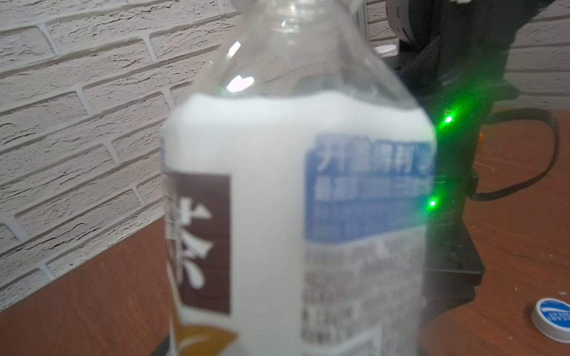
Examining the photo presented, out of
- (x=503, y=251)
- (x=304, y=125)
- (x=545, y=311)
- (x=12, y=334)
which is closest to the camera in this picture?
(x=304, y=125)

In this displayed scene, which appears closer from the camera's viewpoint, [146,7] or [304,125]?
[304,125]

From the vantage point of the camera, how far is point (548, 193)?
357mm

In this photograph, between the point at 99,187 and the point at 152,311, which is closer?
the point at 152,311

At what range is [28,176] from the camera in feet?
1.478

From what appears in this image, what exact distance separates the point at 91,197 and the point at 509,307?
25.17 inches

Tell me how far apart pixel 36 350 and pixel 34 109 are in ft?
1.092

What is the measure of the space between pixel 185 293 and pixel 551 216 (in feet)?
1.448

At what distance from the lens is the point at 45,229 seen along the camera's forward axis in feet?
1.582

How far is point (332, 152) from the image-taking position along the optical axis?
4.9 centimetres

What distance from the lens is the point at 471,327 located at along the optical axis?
0.824ft

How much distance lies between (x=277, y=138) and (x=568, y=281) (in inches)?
14.47

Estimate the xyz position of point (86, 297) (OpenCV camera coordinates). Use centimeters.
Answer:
(-30.5, 17.2, 42.0)

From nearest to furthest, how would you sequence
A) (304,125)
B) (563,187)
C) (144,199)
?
(304,125) < (563,187) < (144,199)

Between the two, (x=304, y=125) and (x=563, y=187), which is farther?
(x=563, y=187)

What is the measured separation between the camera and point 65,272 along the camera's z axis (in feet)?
1.689

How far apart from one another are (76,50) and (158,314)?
1.368 feet

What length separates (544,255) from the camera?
0.289 m

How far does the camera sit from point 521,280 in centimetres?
27.5

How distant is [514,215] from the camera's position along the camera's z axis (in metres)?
0.342

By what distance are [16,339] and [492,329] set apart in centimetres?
59.4

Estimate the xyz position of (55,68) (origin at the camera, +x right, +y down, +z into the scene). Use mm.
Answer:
(-371, -167, 436)

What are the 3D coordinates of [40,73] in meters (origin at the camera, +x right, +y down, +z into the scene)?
(-0.386, -0.156, 0.427)
